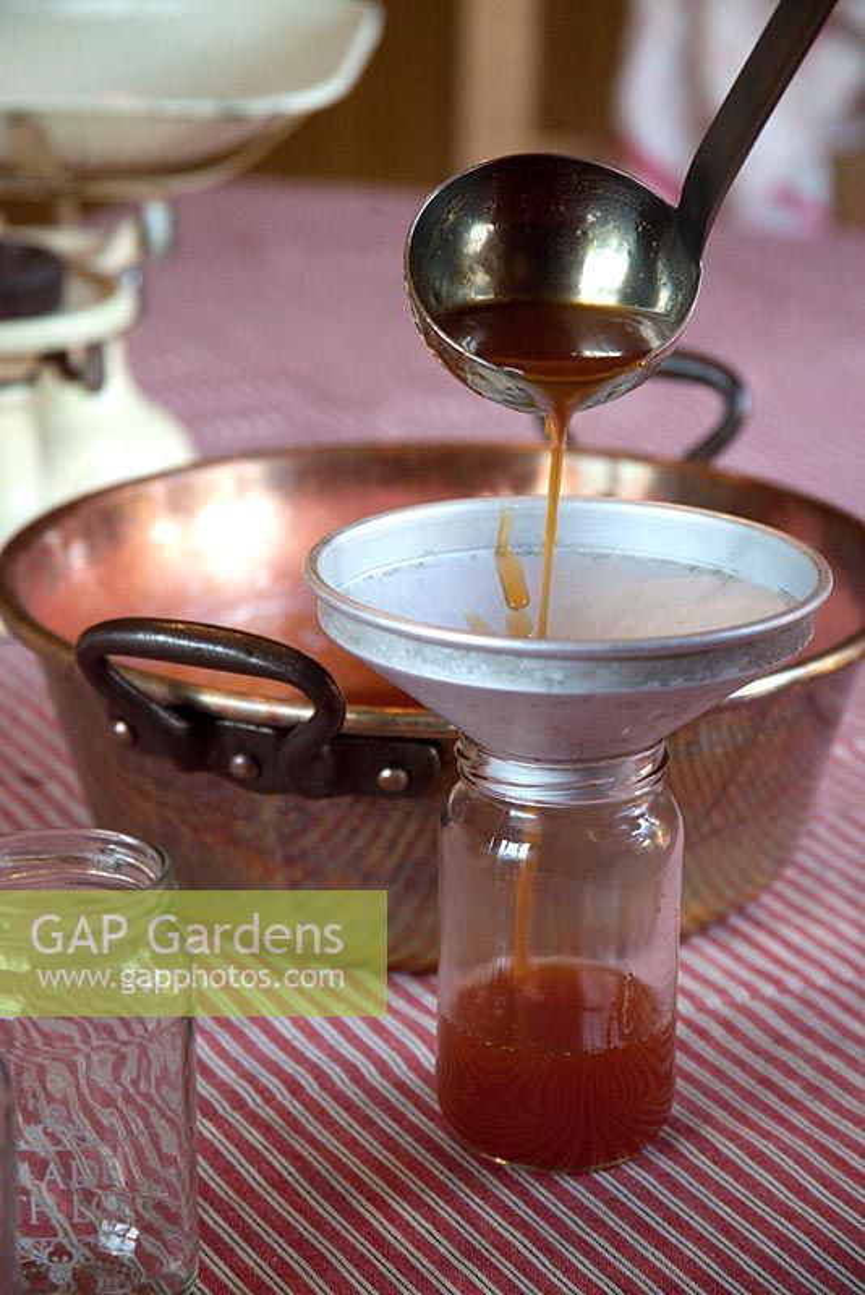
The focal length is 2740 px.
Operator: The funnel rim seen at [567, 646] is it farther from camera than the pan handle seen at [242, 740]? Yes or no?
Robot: No.
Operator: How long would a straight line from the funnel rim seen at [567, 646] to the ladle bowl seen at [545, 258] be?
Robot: About 19.8cm.
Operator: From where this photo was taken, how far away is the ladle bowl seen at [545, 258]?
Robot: About 88.1cm.
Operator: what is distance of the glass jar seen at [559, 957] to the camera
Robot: About 82.7cm.
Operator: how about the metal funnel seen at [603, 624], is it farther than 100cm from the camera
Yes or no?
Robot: No.
